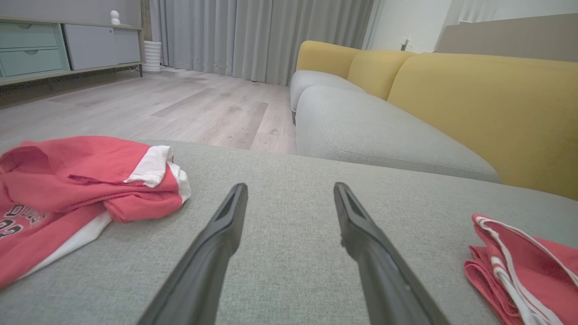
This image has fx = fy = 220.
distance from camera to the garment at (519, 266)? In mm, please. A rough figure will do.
About 187 millimeters from the camera.

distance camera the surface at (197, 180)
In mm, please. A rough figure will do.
About 281 millimeters from the camera.

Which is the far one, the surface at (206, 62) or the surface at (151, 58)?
The surface at (206, 62) is deeper.

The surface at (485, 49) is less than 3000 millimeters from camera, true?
yes

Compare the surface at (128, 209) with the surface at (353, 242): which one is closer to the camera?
That's the surface at (353, 242).

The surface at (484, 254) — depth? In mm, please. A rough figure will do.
About 212 millimeters from the camera.

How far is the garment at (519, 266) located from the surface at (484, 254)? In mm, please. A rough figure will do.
It's about 28 millimeters.

